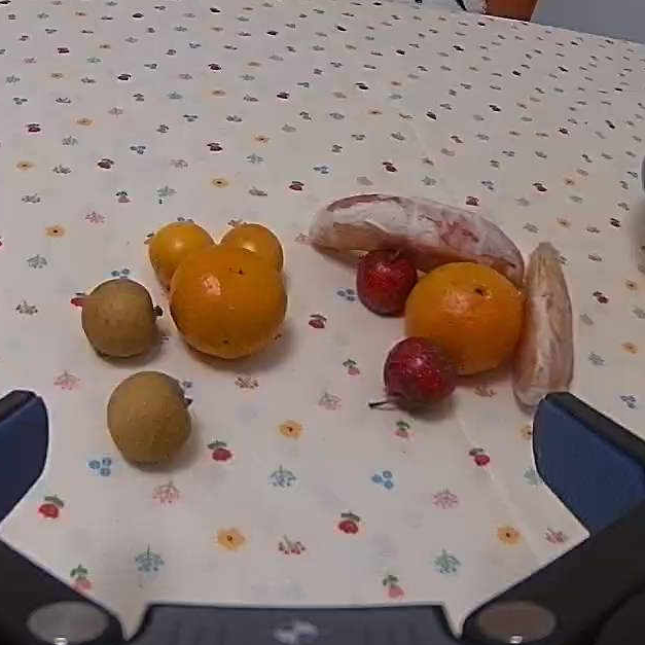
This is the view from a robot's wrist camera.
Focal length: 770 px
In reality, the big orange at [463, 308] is 4.3 centimeters wide.
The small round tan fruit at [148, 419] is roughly 2.4 centimeters across.
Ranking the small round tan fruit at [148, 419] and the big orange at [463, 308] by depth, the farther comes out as the big orange.
